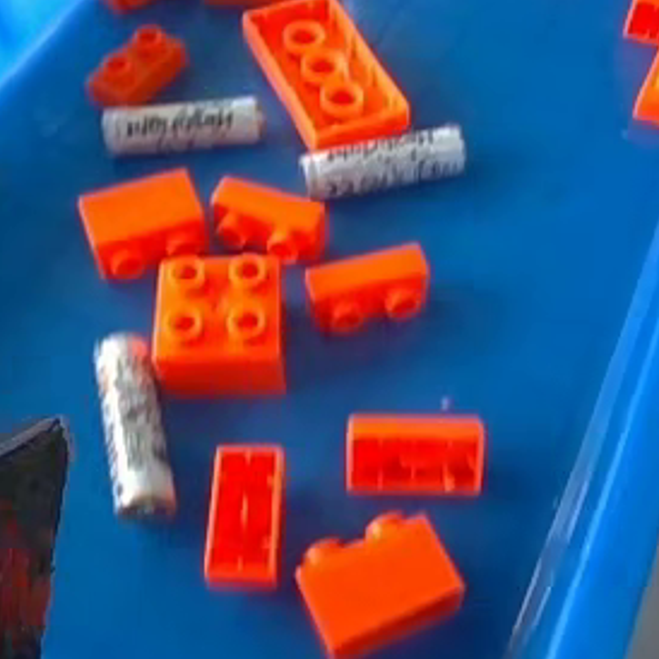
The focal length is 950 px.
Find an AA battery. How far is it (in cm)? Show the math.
Pixel: (210, 123)
Edge pixels: (105, 133), (263, 118)
Span in pixels = √((263 − 105)² + (133 − 118)²) = 159 px
Real span ≈ 4.3 cm
Distance = focal length × real span ÷ span in pixels = 950 × 4.3 ÷ 159 = 25.7 cm
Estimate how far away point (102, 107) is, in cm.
27.4
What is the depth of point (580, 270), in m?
0.24
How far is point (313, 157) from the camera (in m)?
0.25
